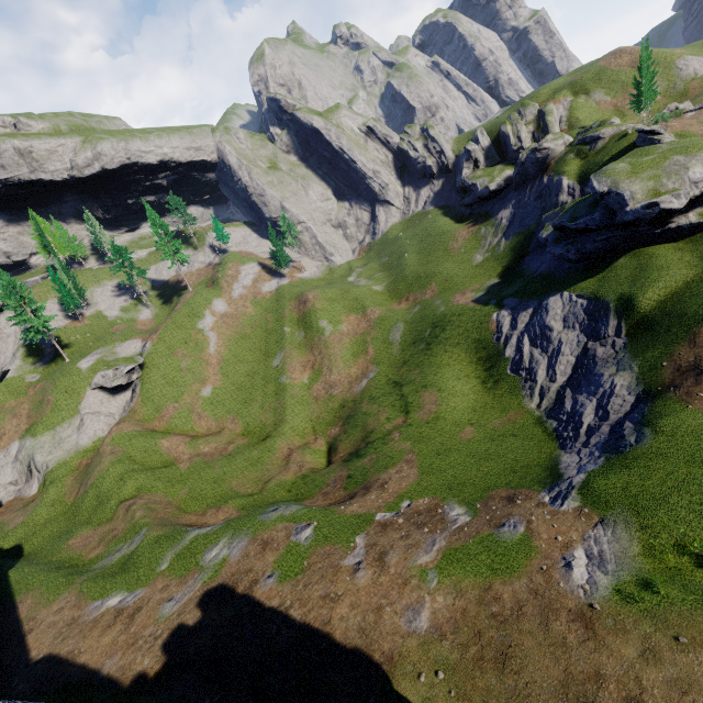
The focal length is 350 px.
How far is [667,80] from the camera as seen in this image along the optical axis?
5322cm

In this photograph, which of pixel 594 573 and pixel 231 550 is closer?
pixel 594 573

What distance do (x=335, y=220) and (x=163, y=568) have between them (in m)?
71.1

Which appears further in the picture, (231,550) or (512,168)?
(512,168)

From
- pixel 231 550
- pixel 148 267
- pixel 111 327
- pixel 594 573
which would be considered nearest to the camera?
pixel 594 573

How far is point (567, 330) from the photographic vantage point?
107 ft

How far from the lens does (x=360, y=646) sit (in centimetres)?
1656

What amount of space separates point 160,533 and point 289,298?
42.7m

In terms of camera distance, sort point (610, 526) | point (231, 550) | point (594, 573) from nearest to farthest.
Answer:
point (594, 573) < point (610, 526) < point (231, 550)

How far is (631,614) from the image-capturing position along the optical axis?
45.3 ft

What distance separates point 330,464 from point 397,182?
61.6 meters

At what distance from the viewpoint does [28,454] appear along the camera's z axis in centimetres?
4522

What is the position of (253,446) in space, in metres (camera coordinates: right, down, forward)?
(-12.30, 11.89, 43.97)

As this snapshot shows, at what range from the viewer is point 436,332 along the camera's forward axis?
44.9 metres

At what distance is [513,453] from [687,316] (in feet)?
50.4

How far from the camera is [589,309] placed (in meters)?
31.4

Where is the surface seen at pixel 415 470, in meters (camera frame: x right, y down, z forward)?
(5.44, 10.08, 29.73)

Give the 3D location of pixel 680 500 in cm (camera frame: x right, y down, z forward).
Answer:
(1578, 714, 1686)

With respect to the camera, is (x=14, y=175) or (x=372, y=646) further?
(x=14, y=175)

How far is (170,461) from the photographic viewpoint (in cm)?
4200

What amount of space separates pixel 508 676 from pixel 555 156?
5804 centimetres

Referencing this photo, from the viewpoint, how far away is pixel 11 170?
65.0 metres

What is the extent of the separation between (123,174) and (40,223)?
18073 mm
